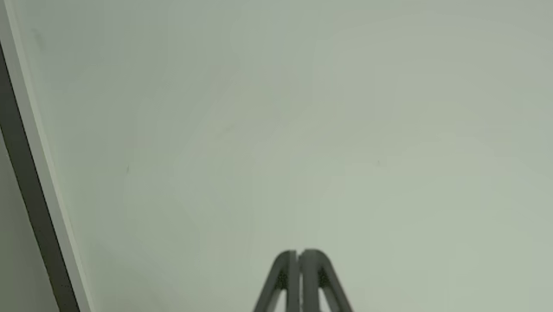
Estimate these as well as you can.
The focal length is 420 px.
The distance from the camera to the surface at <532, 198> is 27.1 inches.
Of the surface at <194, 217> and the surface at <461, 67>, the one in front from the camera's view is the surface at <461, 67>.
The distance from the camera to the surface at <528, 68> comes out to 24.6 inches.
